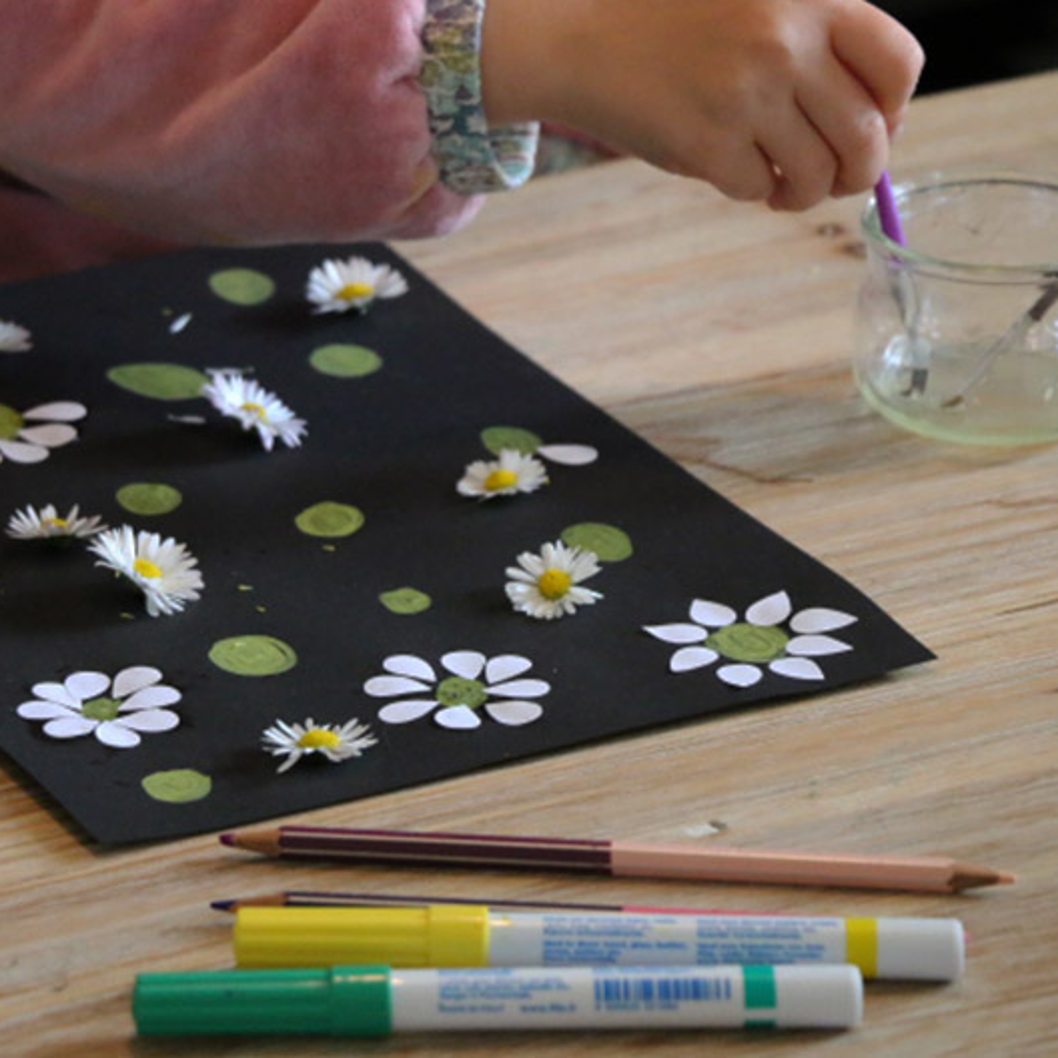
(1) Say how far the brown colored pencil at 616,856 is from the marker cap at 265,1002.
Solution: Roughly 89 millimetres.
(2) Estimate how far the yellow marker at 590,942 lies from the green marker at 493,1000 in the physical scene.
Solution: Roughly 26 millimetres.
(3) I want to know how far the brown colored pencil at 616,856 is from the camera.
Solution: Roughly 643 millimetres.
(4) does the camera sit more than 1700 millimetres from the floral patterned cuff at 461,83
Yes or no?
Solution: No.
